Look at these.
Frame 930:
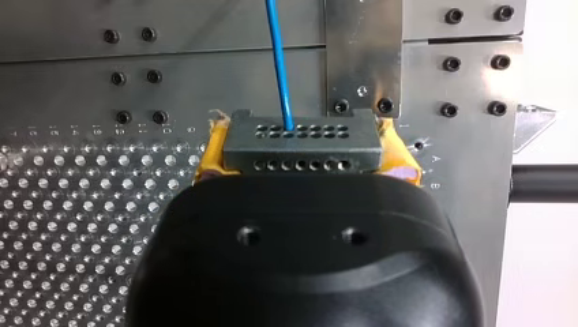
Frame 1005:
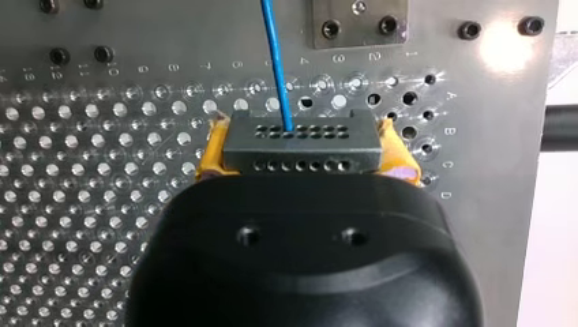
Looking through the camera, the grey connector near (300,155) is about 4.8 in away.
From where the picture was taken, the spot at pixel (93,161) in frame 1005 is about 11.0 in away.
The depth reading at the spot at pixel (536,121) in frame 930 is 11.3 in.
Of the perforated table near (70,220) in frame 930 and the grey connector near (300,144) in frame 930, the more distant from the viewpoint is the perforated table.
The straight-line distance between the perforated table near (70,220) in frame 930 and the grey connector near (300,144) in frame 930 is 12.3 in.
